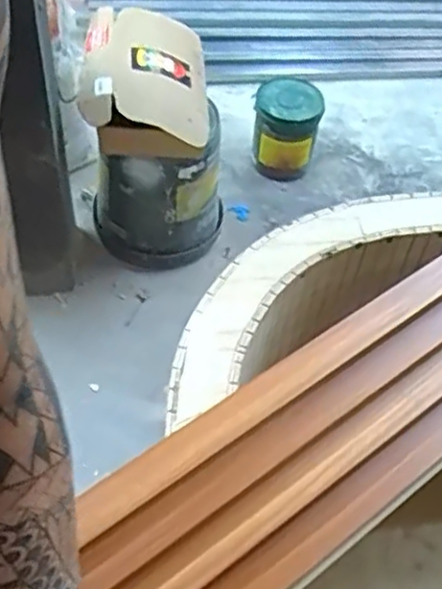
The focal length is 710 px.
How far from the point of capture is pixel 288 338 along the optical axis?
85.1 cm

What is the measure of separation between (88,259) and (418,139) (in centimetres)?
98.1

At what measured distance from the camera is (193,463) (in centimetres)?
59.4

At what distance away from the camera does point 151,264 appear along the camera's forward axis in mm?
1624

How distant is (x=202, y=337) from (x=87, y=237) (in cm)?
106.4

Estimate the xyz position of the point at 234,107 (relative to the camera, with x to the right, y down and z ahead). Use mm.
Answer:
(38, -515, 1972)

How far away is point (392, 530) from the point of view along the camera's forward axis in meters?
1.197

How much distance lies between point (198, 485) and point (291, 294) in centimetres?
25.8

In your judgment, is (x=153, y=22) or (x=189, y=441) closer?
(x=189, y=441)

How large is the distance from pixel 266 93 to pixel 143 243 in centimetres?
48.1

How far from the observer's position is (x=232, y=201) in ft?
5.923

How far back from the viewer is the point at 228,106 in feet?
6.418

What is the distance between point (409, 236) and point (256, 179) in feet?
3.592

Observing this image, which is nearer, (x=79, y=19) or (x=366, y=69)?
(x=79, y=19)

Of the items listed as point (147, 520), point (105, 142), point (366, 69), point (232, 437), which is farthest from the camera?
point (366, 69)

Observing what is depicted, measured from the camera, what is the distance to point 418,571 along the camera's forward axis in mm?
1172

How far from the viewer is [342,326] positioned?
70.7 cm

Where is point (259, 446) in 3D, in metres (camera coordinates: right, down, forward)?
(0.034, 0.134, 0.618)

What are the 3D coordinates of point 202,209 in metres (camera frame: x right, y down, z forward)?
(-0.038, -0.181, 1.518)

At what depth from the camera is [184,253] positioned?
1.607 metres

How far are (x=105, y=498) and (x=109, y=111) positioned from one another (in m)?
0.870

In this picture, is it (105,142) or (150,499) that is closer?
(150,499)

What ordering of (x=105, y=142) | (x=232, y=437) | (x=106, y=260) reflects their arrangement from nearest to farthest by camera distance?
(x=232, y=437) < (x=105, y=142) < (x=106, y=260)
